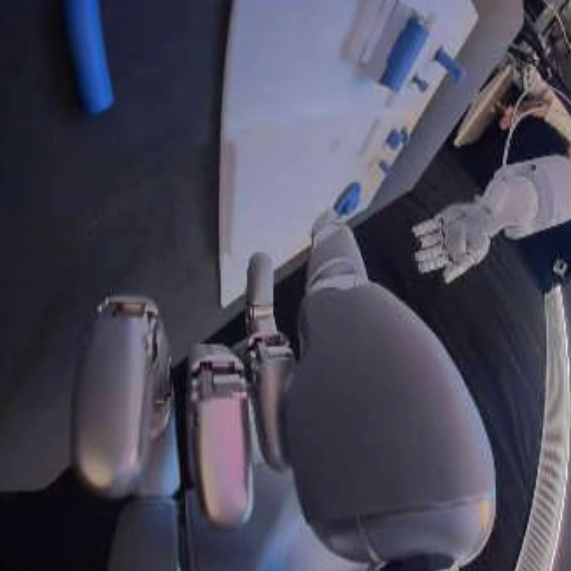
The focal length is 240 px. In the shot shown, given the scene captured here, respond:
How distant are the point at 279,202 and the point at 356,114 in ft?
0.396

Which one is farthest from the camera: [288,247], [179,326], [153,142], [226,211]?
[288,247]

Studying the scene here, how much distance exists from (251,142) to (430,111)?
1.357 feet

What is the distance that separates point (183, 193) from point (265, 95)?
8.3cm

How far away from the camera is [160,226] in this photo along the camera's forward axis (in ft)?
0.561

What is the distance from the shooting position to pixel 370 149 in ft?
1.050

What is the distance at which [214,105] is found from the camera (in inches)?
5.31

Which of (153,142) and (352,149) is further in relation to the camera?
(352,149)

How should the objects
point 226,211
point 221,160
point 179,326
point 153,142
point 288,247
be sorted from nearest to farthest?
point 153,142
point 221,160
point 226,211
point 179,326
point 288,247

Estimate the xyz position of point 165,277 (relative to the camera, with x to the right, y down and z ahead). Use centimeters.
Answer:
(-11.6, -0.8, 21.3)

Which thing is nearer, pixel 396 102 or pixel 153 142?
pixel 153 142

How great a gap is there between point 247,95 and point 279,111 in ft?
0.116

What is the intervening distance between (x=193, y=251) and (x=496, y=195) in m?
0.478

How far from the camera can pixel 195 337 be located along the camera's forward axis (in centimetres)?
34.4

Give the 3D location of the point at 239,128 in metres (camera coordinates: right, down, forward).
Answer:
(-0.034, -0.091, 0.158)

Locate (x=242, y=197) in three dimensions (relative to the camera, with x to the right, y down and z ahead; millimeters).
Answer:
(-40, -66, 214)

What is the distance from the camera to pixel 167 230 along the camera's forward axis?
0.178 meters

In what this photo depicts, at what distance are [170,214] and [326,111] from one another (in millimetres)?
159

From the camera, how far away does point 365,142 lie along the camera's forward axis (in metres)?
0.297

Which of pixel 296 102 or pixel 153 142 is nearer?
pixel 153 142

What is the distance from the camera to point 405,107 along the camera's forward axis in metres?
0.287

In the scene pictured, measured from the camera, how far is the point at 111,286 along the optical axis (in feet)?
0.542

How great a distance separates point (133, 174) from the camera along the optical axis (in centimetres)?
12.7
